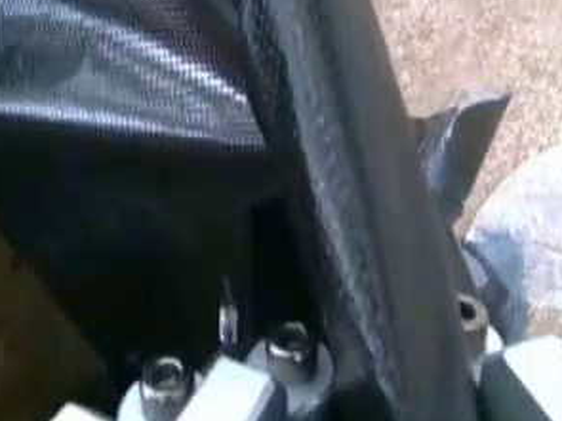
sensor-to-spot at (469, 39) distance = 39.5 cm
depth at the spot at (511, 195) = 37.3 cm
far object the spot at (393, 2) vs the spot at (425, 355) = the spot at (393, 2)
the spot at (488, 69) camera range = 38.7 cm
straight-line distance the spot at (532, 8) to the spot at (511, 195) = 8.6 cm
